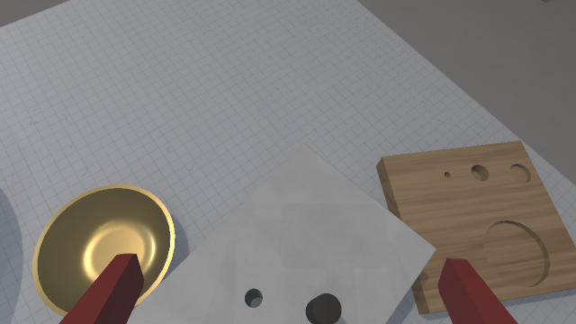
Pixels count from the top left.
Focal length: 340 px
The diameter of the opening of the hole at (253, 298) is 1 cm.
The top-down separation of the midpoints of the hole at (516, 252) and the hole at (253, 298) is 19 cm.
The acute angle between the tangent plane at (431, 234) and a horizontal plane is 0 degrees.
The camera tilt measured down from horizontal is 64 degrees.
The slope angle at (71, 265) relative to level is 40 degrees.
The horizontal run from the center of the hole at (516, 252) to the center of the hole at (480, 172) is 6 cm.
